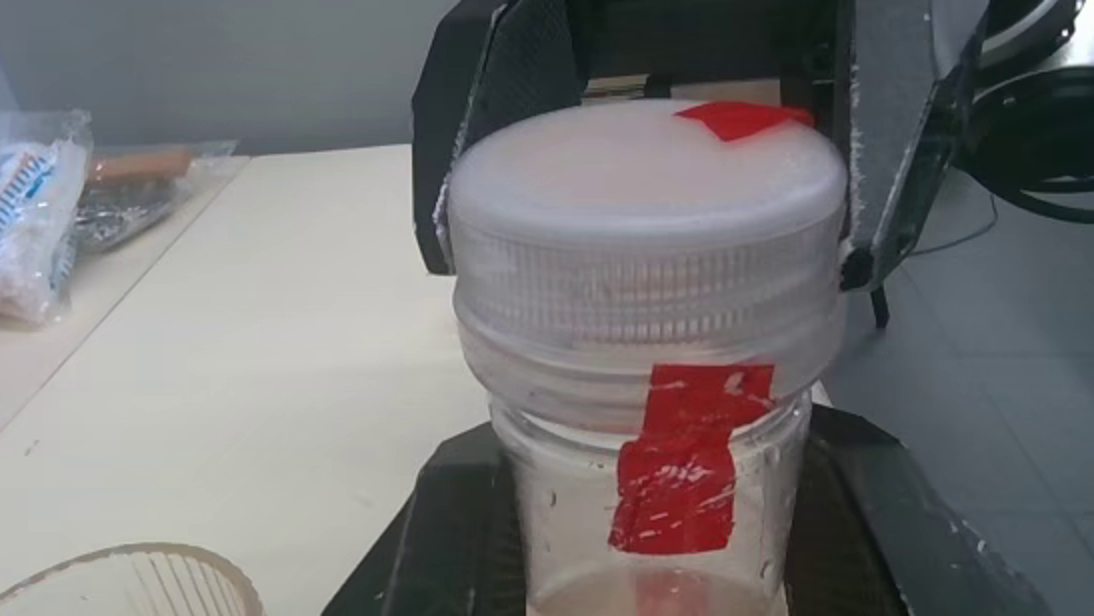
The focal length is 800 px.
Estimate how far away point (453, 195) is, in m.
0.07
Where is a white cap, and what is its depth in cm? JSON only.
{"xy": [627, 241], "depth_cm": 6.3}
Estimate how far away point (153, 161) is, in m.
0.59
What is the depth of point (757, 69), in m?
0.12
